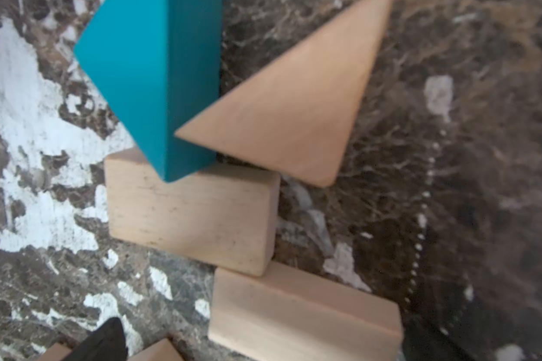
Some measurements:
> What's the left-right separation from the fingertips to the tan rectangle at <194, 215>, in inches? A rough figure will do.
left 1 inch
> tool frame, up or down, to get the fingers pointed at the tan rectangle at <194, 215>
up
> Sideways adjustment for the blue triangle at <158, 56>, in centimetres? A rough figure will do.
left 3 centimetres
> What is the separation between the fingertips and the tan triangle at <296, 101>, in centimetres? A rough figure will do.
7 centimetres
